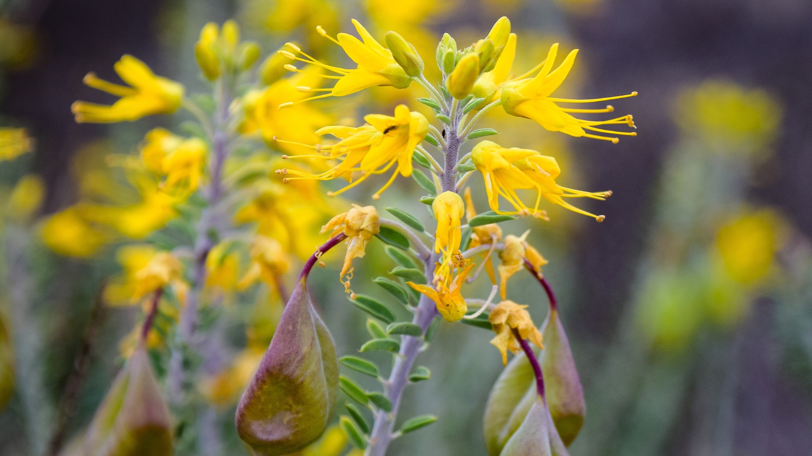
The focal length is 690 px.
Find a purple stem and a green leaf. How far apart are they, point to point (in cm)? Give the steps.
Purple stem: at (532, 362), depth ≈ 14.2 cm
Green leaf: at (489, 219), depth ≈ 13.9 cm
Difference in the image plane ≈ 3.1 cm
Depth difference = 14.2 − 13.9 = 0.3 cm
Straight-line distance = √(difference in the image plane² + depth difference²) = √(3.1² + 0.3²) = 3.1 cm
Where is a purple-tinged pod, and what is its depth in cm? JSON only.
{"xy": [291, 384], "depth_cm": 12.9}
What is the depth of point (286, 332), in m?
0.13
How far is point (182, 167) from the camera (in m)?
0.18
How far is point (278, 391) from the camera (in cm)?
13.0
